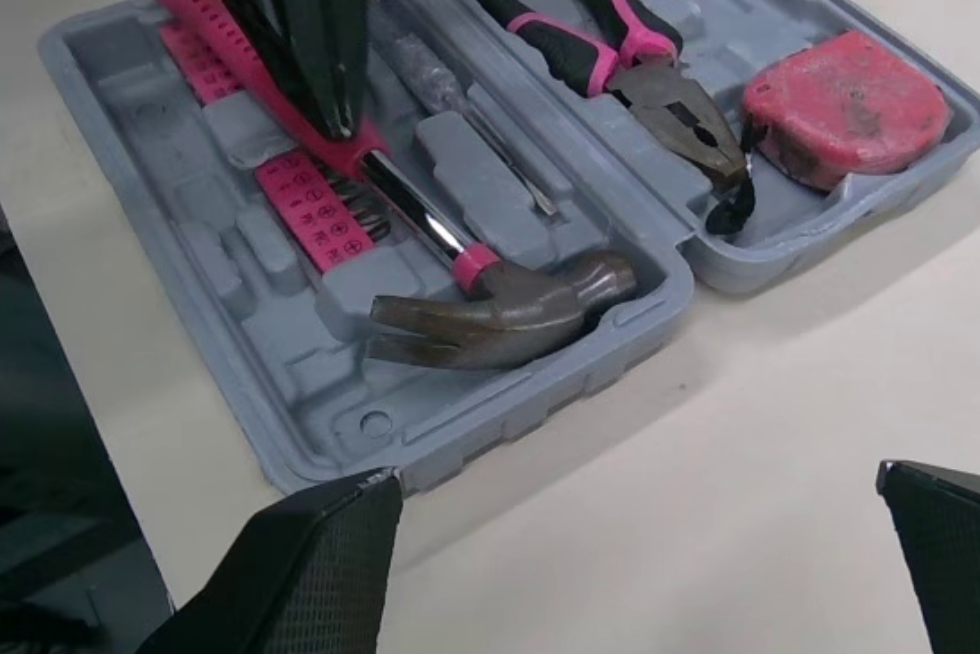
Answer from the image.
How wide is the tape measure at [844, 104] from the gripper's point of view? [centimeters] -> 6.1cm
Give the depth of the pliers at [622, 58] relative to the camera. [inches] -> 9.7in
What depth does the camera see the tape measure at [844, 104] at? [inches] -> 8.9in
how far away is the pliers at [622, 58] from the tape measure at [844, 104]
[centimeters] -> 7.7cm
